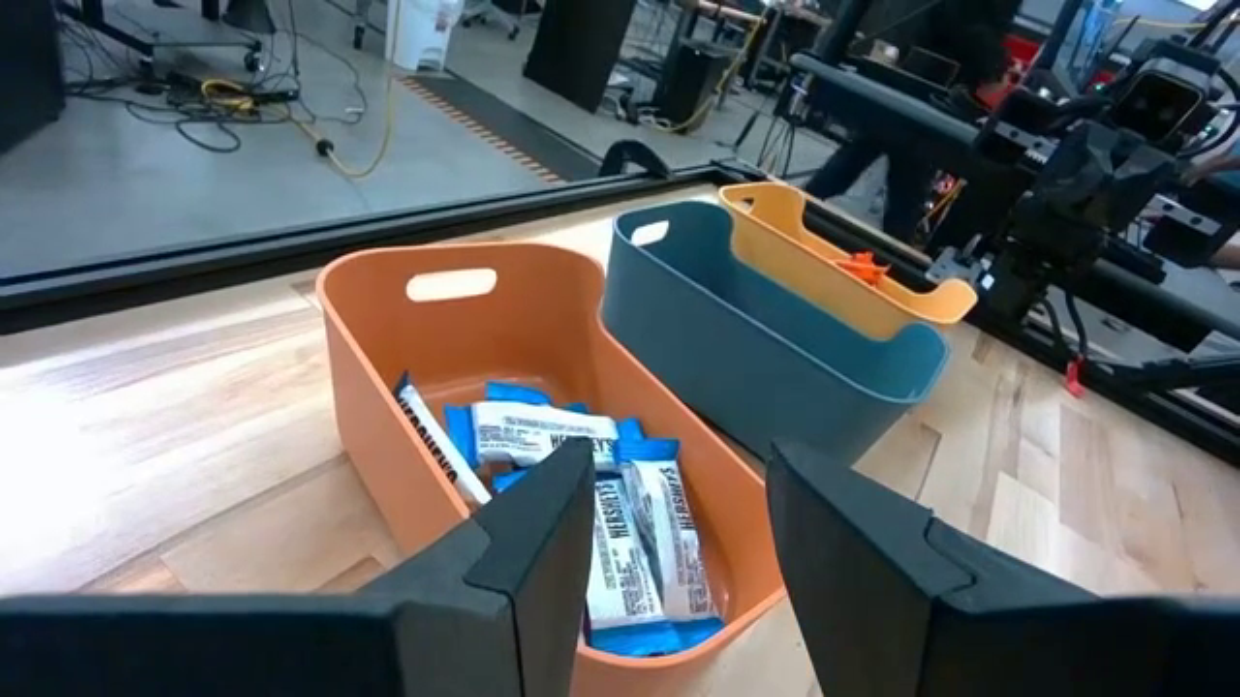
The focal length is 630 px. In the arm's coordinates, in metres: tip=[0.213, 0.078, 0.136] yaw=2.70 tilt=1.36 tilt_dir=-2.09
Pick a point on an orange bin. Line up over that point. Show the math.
Orange bin: at (369, 388)
Spot straight below the gripper: below the picture
Offset right in the picture ≈ -0.075 m
Offset up in the picture ≈ 0.090 m
Picture right, in the arm's axes = (cos(yaw), sin(yaw)) = (cos(2.70), sin(2.70)) = (-0.904, 0.427)
Picture up, in the arm's axes = (-sin(yaw), cos(yaw)) = (-0.427, -0.904)
Move = offset right × picture right + offset up × picture up = -0.075 × (-0.904, 0.427) + 0.090 × (-0.427, -0.904) = (0.029, -0.113) m
New position = tip + move = (0.213, 0.078) + (0.029, -0.113) = (0.242, -0.035) m
Distance to move = √(0.029² + (-0.113)²) = 0.117 m
Already lined up (within 0.02 m)? 0.117 ≥ 0.02, so no
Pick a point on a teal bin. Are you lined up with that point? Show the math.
Teal bin: at (777, 359)
Spot straight below the gripper: below the picture
Offset right in the picture ≈ 0.099 m
Offset up in the picture ≈ 0.191 m
Picture right, in the arm's axes = (cos(yaw), sin(yaw)) = (cos(2.70), sin(2.70)) = (-0.904, 0.427)
Picture up, in the arm's axes = (-sin(yaw), cos(yaw)) = (-0.427, -0.904)
Move = offset right × picture right + offset up × picture up = 0.099 × (-0.904, 0.427) + 0.191 × (-0.427, -0.904) = (-0.171, -0.130) m
New position = tip + move = (0.213, 0.078) + (-0.171, -0.130) = (0.042, -0.052) m
Distance to move = √((-0.171)² + (-0.130)²) = 0.215 m
Lined up (within 0.02 m)? 0.215 ≥ 0.02, so no
